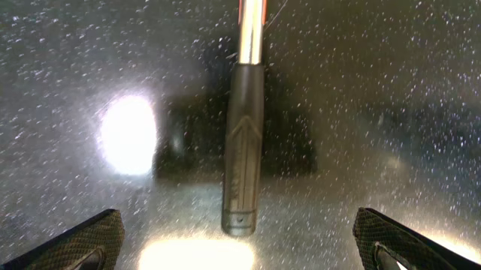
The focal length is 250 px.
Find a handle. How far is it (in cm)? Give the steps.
Position in the image: (243, 165)
Edges: (238, 236), (248, 64)
Apparent span = sqrt((248 - 238)^2 + (236 - 64)^2) = 172 px
Physical span: about 7.9 cm
Distance = focal length * physical span / apparent span = 250 * 7.9 / 172 = 11.5 cm
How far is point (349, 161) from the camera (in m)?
0.123
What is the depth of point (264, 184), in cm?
12.5
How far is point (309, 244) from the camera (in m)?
0.135
